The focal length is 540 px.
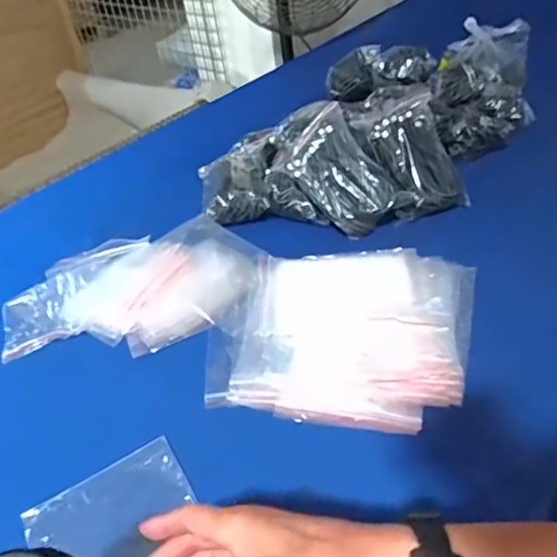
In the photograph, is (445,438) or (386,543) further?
(445,438)

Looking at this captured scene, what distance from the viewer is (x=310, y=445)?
1.952 ft

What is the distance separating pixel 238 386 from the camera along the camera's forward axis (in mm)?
645

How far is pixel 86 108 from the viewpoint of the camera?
8.417 feet

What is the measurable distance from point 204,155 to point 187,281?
2.635 feet

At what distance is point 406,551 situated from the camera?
0.332 metres

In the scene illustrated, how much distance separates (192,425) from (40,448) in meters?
0.180

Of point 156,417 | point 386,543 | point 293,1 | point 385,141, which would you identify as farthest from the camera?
point 293,1

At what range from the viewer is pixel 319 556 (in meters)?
0.325

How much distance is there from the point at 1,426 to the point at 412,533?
20.87 inches

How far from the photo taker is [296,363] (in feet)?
2.130

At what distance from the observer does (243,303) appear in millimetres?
752

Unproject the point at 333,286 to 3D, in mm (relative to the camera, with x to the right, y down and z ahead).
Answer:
(76, 11, 743)

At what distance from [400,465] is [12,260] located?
3.810 feet

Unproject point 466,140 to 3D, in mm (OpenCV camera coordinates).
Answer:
(352, -259, 1010)

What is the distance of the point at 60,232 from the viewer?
142.0cm

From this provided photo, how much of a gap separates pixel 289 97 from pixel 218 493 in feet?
4.199

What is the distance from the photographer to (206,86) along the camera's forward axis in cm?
226.7

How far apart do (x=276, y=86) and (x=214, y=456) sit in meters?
1.336

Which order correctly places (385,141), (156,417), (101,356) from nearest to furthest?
(156,417) → (101,356) → (385,141)

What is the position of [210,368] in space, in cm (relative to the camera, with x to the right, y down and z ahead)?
(-8.5, 11.2, 67.5)

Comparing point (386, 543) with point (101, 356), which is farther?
point (101, 356)

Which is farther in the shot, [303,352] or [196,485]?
[303,352]
